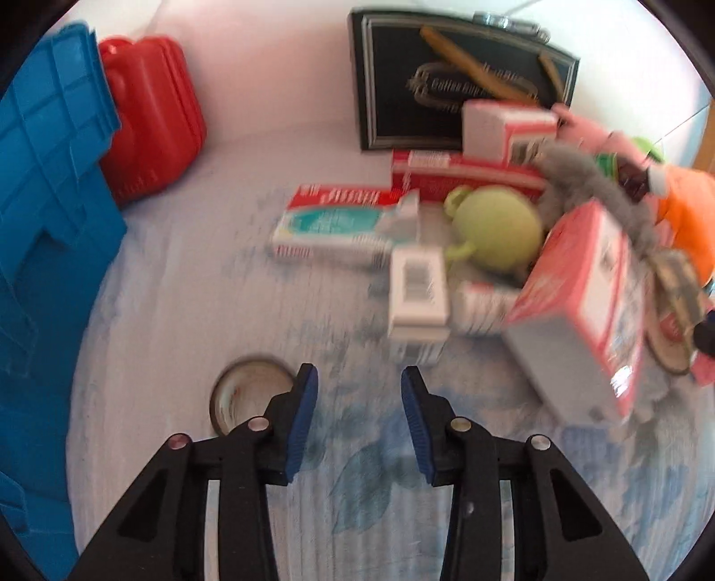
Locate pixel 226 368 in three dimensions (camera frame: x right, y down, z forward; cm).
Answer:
(-7.9, 4.1, 15.2)

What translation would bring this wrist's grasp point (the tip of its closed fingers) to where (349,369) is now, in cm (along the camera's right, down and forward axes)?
(-0.3, 0.4, 2.1)

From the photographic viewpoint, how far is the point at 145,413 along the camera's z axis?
0.137 meters

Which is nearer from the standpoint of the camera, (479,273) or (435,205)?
(479,273)

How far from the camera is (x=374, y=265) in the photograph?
0.606 ft

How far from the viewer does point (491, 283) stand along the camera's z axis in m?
0.176

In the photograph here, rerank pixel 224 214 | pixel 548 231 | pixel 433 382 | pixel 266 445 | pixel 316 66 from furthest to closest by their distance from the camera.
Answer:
pixel 316 66 > pixel 224 214 > pixel 548 231 > pixel 433 382 > pixel 266 445

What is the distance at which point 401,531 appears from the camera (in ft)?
0.329

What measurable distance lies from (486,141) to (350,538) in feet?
0.988

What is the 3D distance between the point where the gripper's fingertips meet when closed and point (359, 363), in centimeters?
2.3

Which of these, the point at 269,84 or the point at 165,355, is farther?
the point at 269,84

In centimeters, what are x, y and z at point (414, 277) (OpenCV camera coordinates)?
(2.9, -1.2, 13.1)

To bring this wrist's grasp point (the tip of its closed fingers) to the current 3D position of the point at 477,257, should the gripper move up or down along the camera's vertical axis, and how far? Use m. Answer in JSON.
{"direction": "up", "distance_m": 0.064}

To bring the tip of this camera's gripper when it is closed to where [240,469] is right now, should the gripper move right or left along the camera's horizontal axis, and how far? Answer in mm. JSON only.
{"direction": "left", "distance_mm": 29}

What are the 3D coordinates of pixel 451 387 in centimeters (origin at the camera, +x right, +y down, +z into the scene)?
(5.3, 4.8, 14.1)

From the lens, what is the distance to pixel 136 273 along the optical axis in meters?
0.209

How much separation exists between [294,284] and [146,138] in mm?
279

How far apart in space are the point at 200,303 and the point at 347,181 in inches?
6.95

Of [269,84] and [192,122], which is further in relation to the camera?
[269,84]

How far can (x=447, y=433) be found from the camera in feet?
0.243

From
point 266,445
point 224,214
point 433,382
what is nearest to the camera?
point 266,445

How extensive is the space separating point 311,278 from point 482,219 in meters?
0.122

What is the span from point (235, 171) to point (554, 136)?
37.4 centimetres

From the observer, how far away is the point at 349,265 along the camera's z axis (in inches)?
7.57

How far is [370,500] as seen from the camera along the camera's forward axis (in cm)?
11.2

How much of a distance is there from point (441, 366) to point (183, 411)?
161 millimetres

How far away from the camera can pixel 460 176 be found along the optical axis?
188mm
